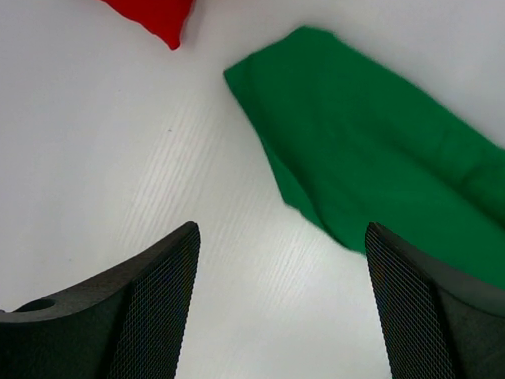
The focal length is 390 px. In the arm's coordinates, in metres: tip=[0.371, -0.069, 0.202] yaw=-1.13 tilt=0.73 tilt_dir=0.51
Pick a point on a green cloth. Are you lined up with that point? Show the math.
Green cloth: at (363, 149)
Spot straight below the gripper: (297, 175)
Gap right in the picture ≈ 0.055 m
Gap up in the picture ≈ 0.022 m
Picture right, in the arm's axes = (cos(yaw), sin(yaw)) = (cos(-1.13), sin(-1.13)) = (0.427, -0.904)
Picture up, in the arm's axes = (-sin(yaw), cos(yaw)) = (0.904, 0.427)
Move = gap right * picture right + gap up * picture up = 0.055 * (0.427, -0.904) + 0.022 * (0.904, 0.427) = (0.043, -0.040) m
New position = tip + move = (0.371, -0.069) + (0.043, -0.040) = (0.414, -0.109) m
Distance to move = sqrt(0.043^2 + (-0.040)^2) = 0.059 m
Lined up (within 0.02 m)? 0.059 >= 0.02, so no
